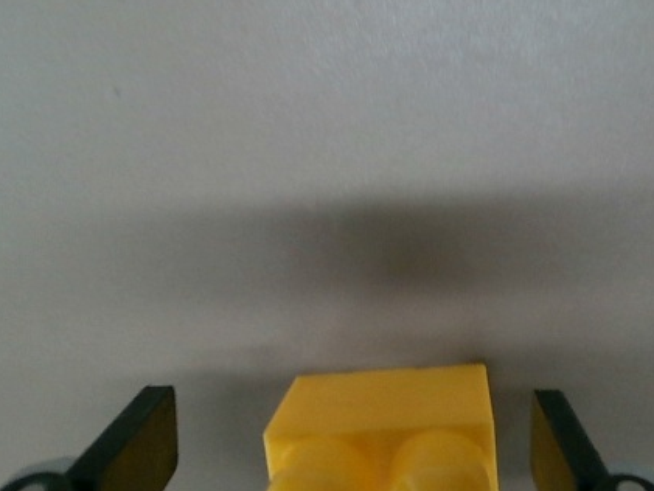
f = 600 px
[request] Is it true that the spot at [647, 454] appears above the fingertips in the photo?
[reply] no
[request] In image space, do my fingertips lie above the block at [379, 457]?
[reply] yes
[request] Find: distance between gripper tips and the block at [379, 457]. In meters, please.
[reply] 0.017 metres
